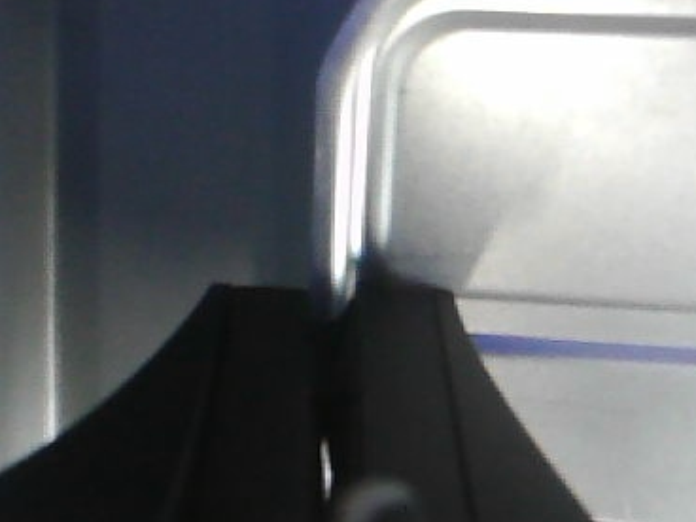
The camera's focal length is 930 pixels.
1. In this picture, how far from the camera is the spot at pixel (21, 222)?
147 mm
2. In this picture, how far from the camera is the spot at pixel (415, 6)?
113 mm
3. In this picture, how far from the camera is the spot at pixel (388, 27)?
113 mm
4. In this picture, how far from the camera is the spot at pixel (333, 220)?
118 mm
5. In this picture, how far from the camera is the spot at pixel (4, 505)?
69 mm
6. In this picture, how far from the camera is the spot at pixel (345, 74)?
114 mm
